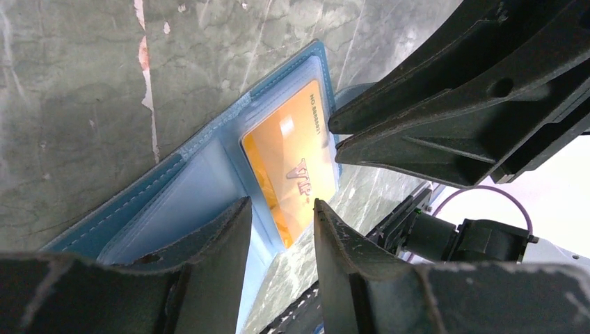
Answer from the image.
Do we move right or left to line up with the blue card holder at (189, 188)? left
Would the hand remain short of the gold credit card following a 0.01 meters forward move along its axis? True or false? true
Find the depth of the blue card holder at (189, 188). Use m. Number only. 0.122
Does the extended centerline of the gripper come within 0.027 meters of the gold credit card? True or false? true
